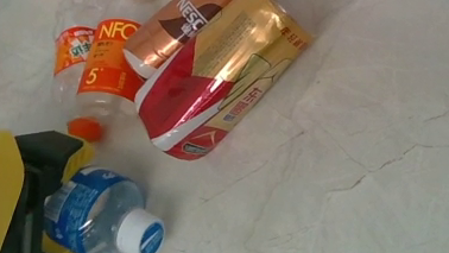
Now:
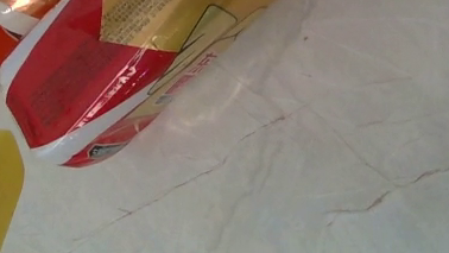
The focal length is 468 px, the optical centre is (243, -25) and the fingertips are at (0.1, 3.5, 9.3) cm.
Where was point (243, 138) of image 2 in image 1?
[279, 147]
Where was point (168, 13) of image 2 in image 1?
[229, 59]
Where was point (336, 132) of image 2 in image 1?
[335, 140]
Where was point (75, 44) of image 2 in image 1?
[177, 79]
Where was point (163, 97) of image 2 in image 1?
[228, 116]
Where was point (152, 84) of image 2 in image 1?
[220, 102]
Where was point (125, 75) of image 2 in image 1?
[205, 95]
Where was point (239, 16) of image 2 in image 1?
[272, 62]
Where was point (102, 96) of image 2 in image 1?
[192, 107]
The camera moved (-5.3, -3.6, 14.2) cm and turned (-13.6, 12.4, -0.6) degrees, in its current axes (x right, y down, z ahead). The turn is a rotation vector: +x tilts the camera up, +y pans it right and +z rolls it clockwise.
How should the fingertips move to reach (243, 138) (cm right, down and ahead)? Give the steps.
Same point in image 1: (279, 147)
Lens distortion: small
Corrected for the turn = (279, 147) rotated by (13.6, -12.4, 0.6) degrees = (176, 29)
Parallax in y = 29 - 138 = -109 px
Pixels from centre = 29 - (-25) = 54 px
Depth = (focal length * move down - pixels from centre * move ahead) / parallax = (468 * (-3.6) - 54 * 14.2) / (-109) = (-1684.8 - 766.8) / (-109) = -2451.6 / (-109) = 22.5 cm
Right of the camera = (x - centre x) * depth / focal length = (243 - 243) * 22.5 / 468 = 0.0 cm
Down from the camera = (y - centre y) * depth / focal length = (138 - (-25)) * 22.5 / 468 = 7.8 cm
Offset = (right, down, depth) - fingertips = (0.0, 7.8, 22.5) - (0.1, 3.5, 9.3) = (-0.1, 4.3, 13.2) cm
Between the fingers? no
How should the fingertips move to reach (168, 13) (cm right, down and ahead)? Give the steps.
Same point in image 1: (229, 59)
Lens distortion: small
Corrected for the turn = (229, 59) rotated by (13.6, -12.4, 0.6) degrees = (125, -53)
Parallax in y = -53 - 13 = -66 px
Pixels from centre = -53 - (-25) = -28 px
Depth = (focal length * move down - pixels from centre * move ahead) / parallax = (468 * (-3.6) - (-28) * 14.2) / (-66) = (-1684.8 - (-397.6)) / (-66) = -1287.2 / (-66) = 19.5 cm
Right of the camera = (x - centre x) * depth / focal length = (168 - 243) * 19.5 / 468 = -3.1 cm
Down from the camera = (y - centre y) * depth / focal length = (13 - (-25)) * 19.5 / 468 = 1.6 cm
Offset = (right, down, depth) - fingertips = (-3.1, 1.6, 19.5) - (0.1, 3.5, 9.3) = (-3.2, -1.9, 10.2) cm
Between the fingers? no
